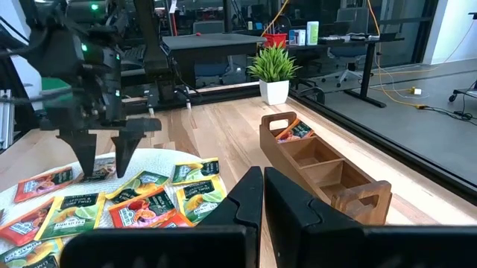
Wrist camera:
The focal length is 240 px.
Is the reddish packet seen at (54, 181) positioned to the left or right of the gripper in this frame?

left

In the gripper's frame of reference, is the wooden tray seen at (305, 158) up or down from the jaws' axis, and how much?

down: 126mm

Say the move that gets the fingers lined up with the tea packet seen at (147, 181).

left: 162mm and down: 148mm

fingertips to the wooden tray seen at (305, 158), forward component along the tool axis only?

274mm

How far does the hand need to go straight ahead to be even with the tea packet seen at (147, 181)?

237mm

